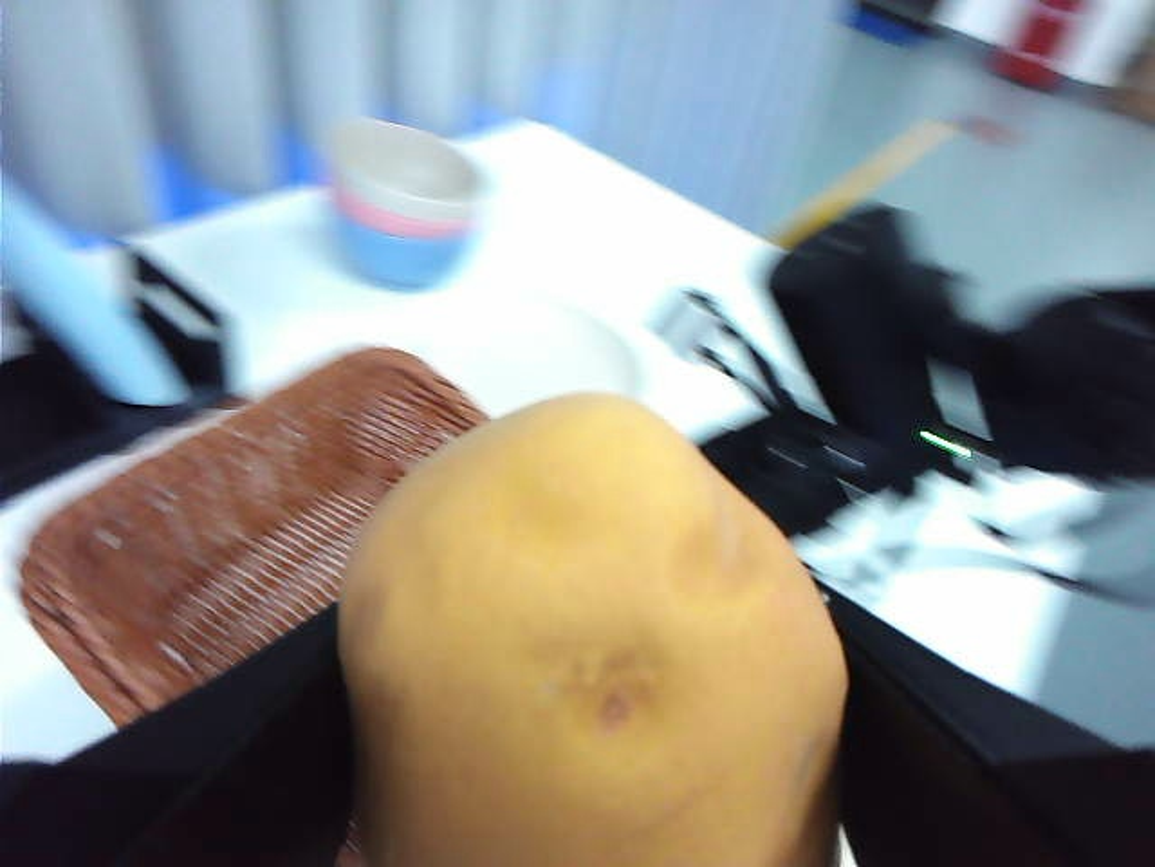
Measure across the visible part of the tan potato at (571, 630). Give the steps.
Real size ~ 5.8 cm
Opposite edges: (340, 630), (834, 630)
Size in pixels = 834 - 340 = 494 px
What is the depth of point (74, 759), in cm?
6.9
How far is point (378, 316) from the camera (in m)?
0.74
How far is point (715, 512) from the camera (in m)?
0.09
